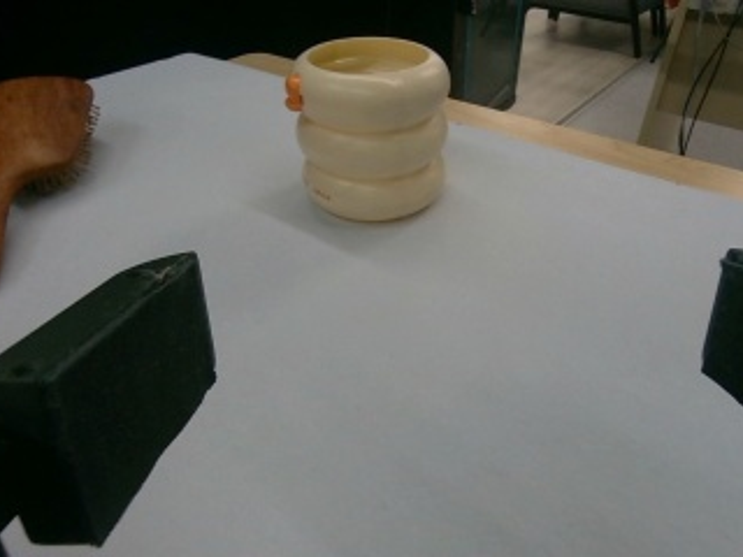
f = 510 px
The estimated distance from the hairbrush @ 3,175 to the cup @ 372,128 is 25.3 centimetres.
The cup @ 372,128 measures 9.7 centimetres across.
